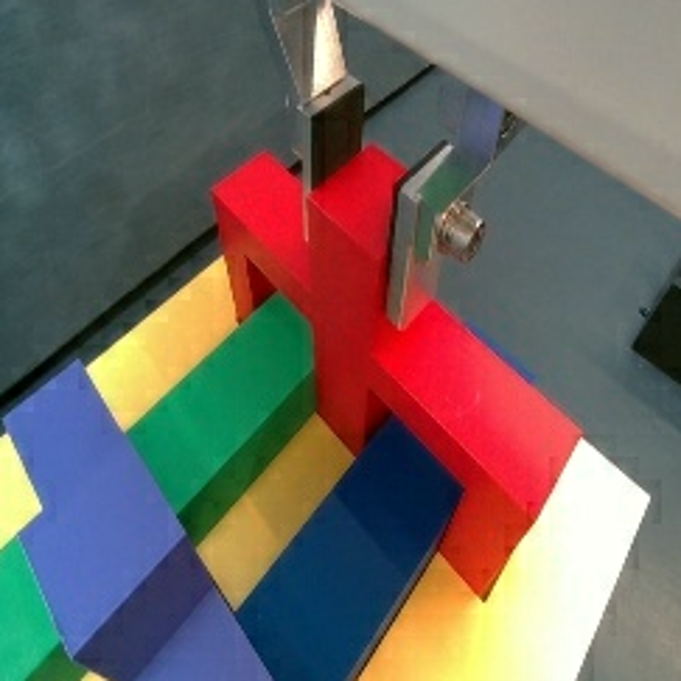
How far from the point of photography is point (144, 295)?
31.8 cm

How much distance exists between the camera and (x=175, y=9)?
325mm

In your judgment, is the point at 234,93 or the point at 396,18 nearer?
the point at 396,18

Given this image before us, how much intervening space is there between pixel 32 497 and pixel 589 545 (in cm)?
24.0

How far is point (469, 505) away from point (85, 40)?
12.80 inches

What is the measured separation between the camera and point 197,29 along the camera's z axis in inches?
13.16

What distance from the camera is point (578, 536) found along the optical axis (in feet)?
0.602

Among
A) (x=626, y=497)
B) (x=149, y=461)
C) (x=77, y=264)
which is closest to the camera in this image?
(x=149, y=461)

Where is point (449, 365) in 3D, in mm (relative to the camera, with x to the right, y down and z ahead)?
(37, 6, 148)

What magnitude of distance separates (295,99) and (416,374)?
74 millimetres

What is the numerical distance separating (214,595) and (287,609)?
1.06 inches

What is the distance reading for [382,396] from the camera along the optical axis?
6.14 inches

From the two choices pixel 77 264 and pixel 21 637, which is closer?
pixel 21 637

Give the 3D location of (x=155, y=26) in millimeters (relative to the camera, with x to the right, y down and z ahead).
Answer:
(-135, -171, 318)

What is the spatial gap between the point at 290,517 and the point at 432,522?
63 mm

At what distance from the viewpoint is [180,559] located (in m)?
0.108

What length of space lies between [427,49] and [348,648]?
127mm

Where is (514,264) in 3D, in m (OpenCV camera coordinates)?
(0.133, -0.044, 0.337)

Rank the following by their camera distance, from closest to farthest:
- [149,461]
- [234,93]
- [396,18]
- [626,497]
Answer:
[396,18] → [149,461] → [626,497] → [234,93]

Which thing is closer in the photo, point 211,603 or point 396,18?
point 396,18

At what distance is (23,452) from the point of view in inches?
5.96

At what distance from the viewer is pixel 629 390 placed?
283 mm

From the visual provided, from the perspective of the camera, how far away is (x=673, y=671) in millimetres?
207
